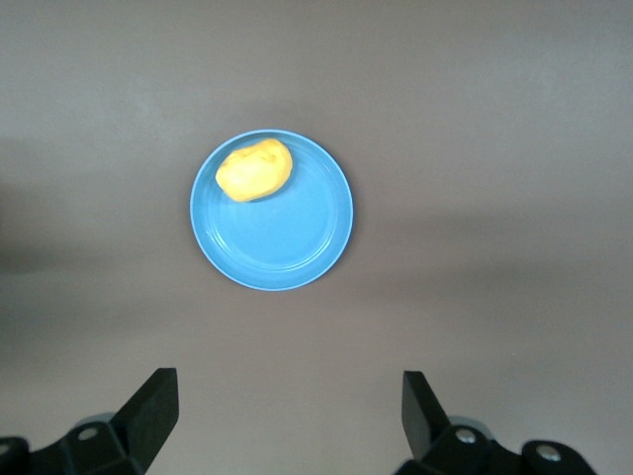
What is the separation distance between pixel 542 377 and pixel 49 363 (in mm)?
697

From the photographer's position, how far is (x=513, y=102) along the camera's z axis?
46.1cm

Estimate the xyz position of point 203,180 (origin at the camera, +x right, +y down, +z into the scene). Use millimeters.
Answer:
(-141, -71, 464)

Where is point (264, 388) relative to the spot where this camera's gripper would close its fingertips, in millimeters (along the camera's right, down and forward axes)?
(-67, 153, 379)

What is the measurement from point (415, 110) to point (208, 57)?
0.26 meters

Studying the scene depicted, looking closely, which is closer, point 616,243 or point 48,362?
point 616,243

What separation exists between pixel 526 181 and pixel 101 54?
1.783 feet

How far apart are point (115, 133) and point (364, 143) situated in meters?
0.31

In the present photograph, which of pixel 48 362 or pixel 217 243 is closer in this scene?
pixel 217 243

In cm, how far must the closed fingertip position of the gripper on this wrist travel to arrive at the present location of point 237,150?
33.4

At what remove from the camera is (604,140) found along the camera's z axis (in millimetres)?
470

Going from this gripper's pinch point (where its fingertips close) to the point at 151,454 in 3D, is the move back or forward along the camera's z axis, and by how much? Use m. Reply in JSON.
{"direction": "back", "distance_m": 0.036}

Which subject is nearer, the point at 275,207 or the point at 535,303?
the point at 275,207

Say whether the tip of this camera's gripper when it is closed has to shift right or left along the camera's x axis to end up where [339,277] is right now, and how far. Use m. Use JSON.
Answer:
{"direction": "right", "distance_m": 0.038}

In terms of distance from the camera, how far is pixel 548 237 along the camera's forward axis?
19.53 inches

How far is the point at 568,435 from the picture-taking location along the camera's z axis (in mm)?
557

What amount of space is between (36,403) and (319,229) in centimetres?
48.5

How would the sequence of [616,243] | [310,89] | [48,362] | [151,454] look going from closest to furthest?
1. [151,454]
2. [310,89]
3. [616,243]
4. [48,362]

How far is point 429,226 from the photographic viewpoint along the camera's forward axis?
0.49 meters

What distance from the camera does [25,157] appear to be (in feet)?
1.57

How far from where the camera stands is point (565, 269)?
504mm

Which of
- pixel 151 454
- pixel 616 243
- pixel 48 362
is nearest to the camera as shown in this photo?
pixel 151 454

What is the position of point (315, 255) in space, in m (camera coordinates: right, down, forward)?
(-0.005, 0.022, 0.495)

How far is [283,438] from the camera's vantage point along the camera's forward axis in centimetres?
56.0

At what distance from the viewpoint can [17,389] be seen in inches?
21.42

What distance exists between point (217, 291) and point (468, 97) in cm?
40.2

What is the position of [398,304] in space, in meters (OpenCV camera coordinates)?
(0.106, 0.088, 0.515)
